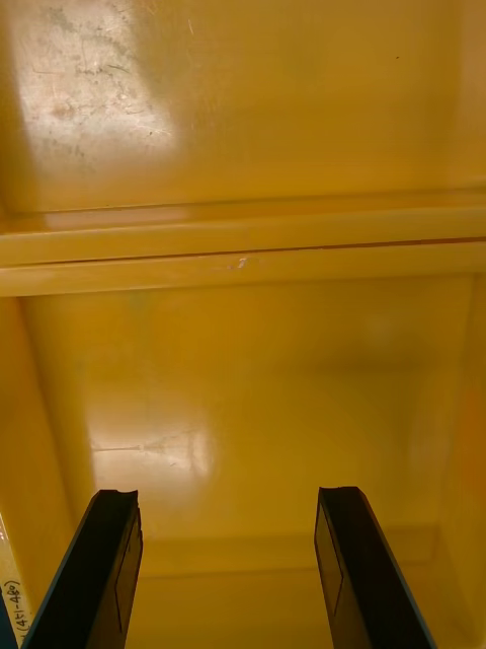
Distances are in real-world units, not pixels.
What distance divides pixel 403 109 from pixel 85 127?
0.184 meters

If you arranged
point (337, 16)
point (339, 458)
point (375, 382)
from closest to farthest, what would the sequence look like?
1. point (337, 16)
2. point (375, 382)
3. point (339, 458)

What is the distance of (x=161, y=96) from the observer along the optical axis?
22.4 cm

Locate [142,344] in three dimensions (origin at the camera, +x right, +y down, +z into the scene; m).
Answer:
(-0.062, 0.020, 0.272)

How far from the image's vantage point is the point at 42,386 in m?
0.283

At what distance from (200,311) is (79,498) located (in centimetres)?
18.8

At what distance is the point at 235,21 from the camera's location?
0.213 meters

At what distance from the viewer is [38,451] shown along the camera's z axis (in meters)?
0.280

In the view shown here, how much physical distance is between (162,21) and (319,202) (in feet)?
0.426

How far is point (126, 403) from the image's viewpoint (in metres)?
0.287

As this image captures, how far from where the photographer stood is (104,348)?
0.896ft

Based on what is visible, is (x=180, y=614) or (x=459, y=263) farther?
(x=180, y=614)

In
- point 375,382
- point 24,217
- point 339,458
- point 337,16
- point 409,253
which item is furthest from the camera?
point 339,458

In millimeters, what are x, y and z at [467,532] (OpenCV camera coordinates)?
(172, 160, 289)

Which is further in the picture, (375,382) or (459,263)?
(375,382)

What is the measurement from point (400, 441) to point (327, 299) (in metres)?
0.129

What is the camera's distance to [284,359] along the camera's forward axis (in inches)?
10.86

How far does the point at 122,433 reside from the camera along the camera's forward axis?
0.969ft

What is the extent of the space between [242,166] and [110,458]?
0.759ft

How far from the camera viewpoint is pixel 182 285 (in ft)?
0.637

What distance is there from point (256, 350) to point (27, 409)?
0.528 feet

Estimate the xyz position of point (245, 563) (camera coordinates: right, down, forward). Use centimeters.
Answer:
(1.0, 21.3, 33.8)

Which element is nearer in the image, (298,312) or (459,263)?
(459,263)
